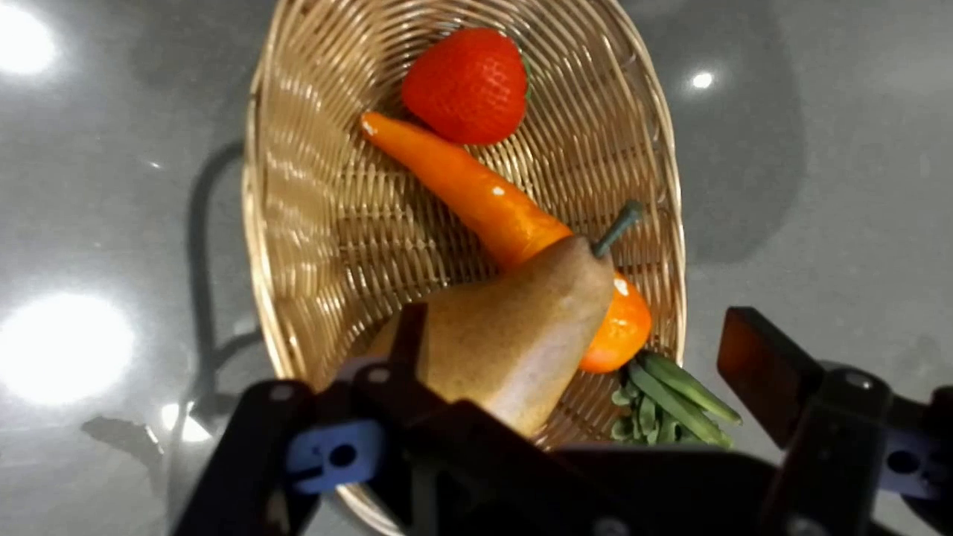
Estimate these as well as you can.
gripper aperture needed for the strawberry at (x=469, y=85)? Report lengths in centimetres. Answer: Probably around 4.7 cm.
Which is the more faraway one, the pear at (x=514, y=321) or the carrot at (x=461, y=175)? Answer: My answer is the carrot.
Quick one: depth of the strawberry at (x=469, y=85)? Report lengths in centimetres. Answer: The strawberry at (x=469, y=85) sits about 19.6 cm away.
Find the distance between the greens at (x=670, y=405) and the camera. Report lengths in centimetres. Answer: I'd say 20.4 cm.
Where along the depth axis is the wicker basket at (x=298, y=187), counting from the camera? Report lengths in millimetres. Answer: Depth: 192 mm.
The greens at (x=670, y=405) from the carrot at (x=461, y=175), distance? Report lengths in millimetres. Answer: Approximately 117 mm.
